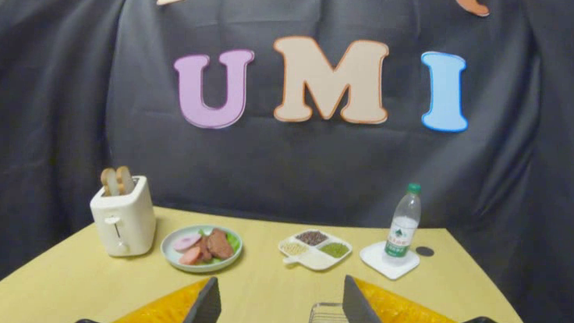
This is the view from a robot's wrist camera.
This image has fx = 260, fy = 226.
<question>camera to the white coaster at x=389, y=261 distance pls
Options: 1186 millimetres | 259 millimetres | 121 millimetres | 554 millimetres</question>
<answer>554 millimetres</answer>
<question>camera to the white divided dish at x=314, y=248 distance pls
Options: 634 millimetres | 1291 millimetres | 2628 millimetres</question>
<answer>634 millimetres</answer>
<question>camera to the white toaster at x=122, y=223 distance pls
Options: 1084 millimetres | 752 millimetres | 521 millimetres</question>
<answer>521 millimetres</answer>
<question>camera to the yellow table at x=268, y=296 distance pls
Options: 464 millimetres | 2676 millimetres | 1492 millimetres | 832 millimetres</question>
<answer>464 millimetres</answer>
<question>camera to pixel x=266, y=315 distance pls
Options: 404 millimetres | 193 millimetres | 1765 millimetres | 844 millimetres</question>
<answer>404 millimetres</answer>
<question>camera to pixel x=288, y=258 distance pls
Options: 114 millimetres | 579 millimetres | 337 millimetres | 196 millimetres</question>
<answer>579 millimetres</answer>
